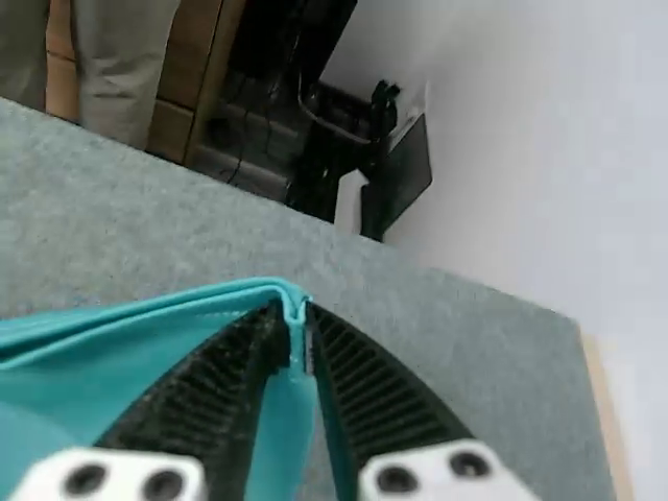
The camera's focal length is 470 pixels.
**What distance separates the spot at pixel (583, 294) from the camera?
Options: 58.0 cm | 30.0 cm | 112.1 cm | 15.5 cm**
58.0 cm

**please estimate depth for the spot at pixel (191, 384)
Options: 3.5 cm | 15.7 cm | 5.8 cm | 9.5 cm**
9.5 cm

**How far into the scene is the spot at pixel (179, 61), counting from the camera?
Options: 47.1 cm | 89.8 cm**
89.8 cm

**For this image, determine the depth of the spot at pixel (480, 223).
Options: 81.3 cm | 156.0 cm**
81.3 cm

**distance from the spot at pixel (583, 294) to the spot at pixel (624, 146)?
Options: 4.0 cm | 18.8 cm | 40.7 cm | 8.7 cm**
18.8 cm

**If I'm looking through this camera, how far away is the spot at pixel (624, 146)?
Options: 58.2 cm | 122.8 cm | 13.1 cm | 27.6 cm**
58.2 cm

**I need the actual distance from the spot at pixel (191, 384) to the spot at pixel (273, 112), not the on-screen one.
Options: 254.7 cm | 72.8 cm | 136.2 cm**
136.2 cm

